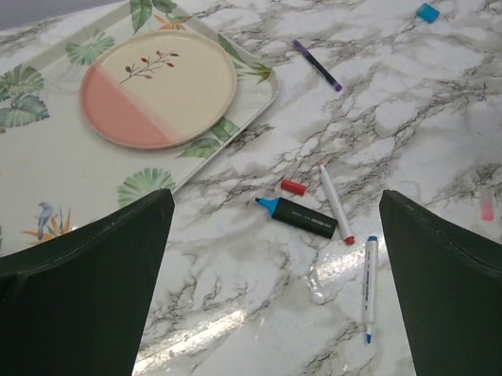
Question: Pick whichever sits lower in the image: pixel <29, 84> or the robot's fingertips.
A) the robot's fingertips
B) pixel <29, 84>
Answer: A) the robot's fingertips

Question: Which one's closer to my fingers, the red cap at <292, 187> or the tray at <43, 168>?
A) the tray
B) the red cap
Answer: B) the red cap

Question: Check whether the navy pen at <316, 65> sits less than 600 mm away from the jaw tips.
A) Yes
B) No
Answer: A) Yes

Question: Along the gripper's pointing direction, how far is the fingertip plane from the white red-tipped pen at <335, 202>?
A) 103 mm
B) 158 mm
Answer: B) 158 mm

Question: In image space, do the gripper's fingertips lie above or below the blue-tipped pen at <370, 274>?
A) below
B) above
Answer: B) above

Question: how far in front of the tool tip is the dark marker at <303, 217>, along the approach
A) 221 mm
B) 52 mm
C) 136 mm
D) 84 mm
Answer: C) 136 mm

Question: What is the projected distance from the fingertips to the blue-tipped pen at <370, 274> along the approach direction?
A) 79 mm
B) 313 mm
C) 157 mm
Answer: A) 79 mm

